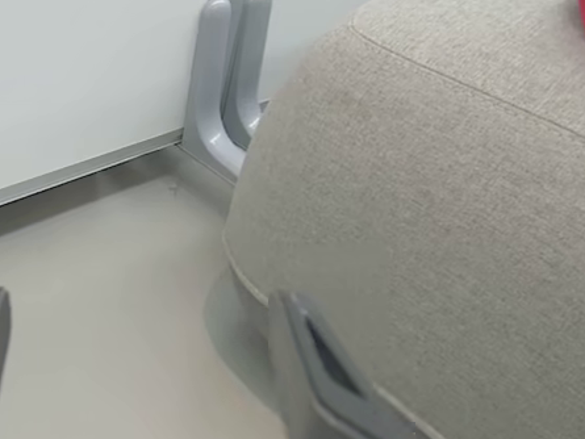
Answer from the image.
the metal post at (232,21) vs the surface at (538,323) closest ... the surface at (538,323)
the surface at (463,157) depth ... 41.1 centimeters
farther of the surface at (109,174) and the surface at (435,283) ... the surface at (109,174)
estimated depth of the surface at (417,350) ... 45.1 centimeters
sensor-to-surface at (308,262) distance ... 48.5 centimeters
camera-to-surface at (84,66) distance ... 61.8 centimeters
